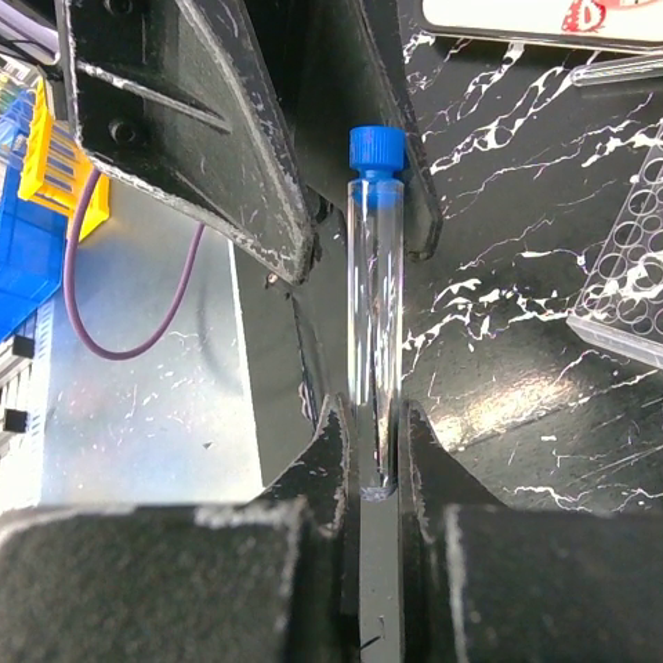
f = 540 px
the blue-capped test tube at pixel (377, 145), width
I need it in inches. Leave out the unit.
0.5
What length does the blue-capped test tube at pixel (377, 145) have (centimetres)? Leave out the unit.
8.4
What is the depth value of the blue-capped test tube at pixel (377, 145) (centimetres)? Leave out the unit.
11.8
